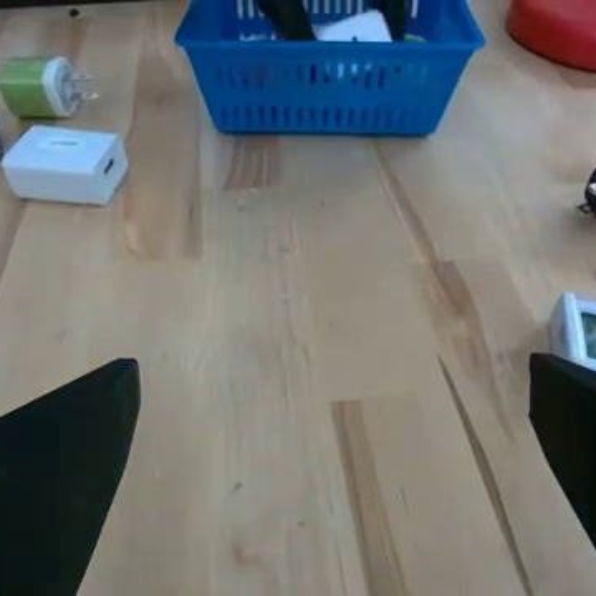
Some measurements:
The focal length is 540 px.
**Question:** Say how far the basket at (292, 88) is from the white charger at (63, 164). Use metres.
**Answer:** That's roughly 0.119 metres.

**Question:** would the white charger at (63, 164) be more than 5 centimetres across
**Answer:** No

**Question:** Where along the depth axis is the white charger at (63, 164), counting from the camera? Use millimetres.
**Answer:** That's 256 millimetres.

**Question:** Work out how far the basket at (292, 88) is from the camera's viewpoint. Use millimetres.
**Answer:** Around 275 millimetres.

